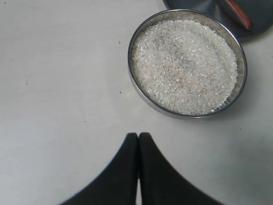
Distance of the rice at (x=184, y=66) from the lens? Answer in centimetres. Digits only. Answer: 24.5
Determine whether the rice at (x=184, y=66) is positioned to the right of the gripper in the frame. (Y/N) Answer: Y
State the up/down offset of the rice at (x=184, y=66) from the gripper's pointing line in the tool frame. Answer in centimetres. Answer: 1.4 up
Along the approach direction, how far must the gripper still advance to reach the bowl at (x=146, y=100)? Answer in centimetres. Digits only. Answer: 10.7
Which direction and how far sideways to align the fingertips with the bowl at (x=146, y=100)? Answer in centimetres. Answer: 1.0 right
